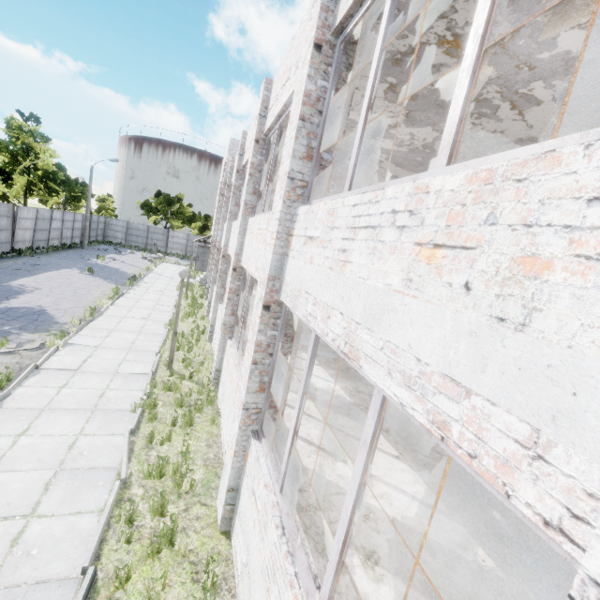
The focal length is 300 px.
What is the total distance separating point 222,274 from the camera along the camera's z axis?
42.4 ft

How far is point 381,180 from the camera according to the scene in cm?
1095

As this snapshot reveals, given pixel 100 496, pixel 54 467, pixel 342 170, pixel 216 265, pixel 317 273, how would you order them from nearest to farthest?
pixel 317 273 < pixel 100 496 < pixel 54 467 < pixel 342 170 < pixel 216 265

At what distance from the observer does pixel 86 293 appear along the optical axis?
16.9 m

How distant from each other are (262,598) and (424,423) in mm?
3343

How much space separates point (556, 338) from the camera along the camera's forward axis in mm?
1042

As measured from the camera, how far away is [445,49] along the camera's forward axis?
13.5ft

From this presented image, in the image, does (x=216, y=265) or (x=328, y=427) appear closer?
(x=328, y=427)

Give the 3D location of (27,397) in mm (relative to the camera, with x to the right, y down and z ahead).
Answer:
(-6663, 2374, 7340)

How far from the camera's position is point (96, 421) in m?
7.00

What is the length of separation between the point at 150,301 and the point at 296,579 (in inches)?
707

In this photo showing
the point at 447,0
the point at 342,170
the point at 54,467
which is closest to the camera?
the point at 447,0

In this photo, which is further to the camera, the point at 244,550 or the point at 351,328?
the point at 244,550

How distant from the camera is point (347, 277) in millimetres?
2518

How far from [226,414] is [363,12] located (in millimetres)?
7454

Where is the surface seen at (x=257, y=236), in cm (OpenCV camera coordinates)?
(-95, -141, 670)

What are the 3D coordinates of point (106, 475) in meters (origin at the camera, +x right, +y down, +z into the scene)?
(-3.64, 3.30, 5.64)

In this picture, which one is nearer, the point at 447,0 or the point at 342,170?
the point at 447,0

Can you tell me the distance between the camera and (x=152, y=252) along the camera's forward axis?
4347 cm

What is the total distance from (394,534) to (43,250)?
34.0m

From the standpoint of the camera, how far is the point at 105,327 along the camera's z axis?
41.5ft

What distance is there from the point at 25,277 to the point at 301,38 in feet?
67.3

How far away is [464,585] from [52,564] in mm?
5447
